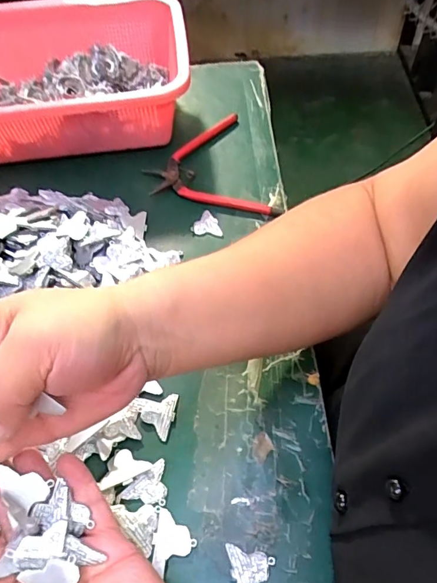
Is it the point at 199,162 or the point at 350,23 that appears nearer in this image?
the point at 199,162

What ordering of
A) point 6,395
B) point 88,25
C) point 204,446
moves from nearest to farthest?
point 6,395 < point 204,446 < point 88,25

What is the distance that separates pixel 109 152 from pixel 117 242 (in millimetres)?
154

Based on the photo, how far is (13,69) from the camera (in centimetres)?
57.2

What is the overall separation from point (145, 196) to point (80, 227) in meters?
0.08

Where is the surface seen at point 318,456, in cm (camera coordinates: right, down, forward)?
(7.0, 11.6, 30.0)

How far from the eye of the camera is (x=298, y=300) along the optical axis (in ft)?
0.90

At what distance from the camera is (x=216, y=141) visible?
1.743 feet

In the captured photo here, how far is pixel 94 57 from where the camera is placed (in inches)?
19.42

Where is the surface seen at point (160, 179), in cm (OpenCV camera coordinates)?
(-5.9, -11.0, 49.1)

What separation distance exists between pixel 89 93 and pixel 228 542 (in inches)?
16.60

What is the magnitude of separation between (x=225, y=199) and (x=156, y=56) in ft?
0.73

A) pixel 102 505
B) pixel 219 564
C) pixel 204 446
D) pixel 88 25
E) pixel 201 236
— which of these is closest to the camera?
pixel 102 505

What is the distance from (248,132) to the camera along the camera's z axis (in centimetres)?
54.3

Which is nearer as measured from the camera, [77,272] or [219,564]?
[219,564]

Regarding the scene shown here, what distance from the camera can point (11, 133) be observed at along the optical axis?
0.47 m

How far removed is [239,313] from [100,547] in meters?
0.14

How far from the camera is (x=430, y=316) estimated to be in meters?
0.21

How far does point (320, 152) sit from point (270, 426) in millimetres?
1694

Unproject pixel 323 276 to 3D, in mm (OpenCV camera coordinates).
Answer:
(64, -7, 281)

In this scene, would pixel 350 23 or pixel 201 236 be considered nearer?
pixel 201 236

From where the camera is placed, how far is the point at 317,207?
1.010ft

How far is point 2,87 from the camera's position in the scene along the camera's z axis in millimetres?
534
